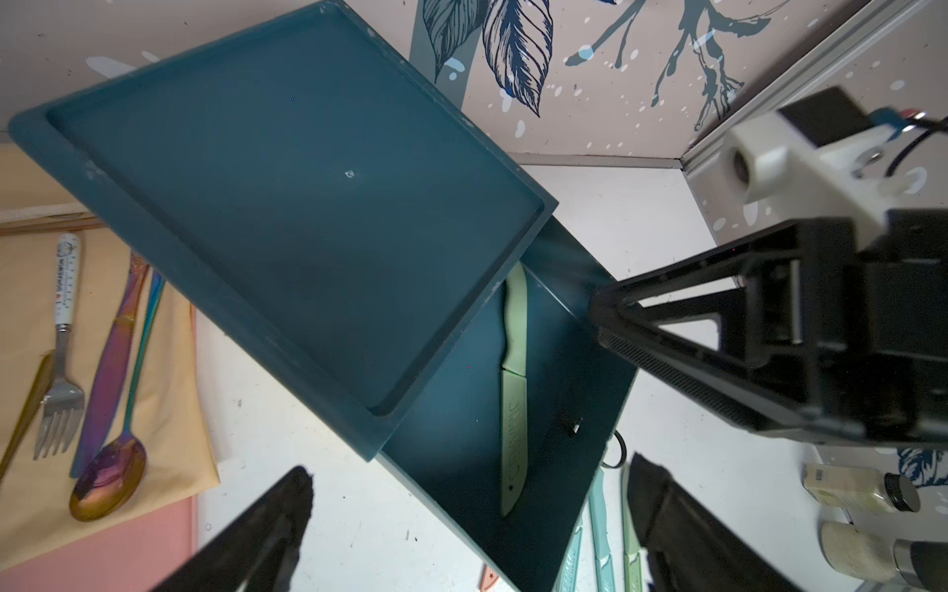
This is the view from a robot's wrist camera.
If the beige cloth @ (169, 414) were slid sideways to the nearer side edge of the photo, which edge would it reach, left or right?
left
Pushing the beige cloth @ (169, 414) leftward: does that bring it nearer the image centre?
no
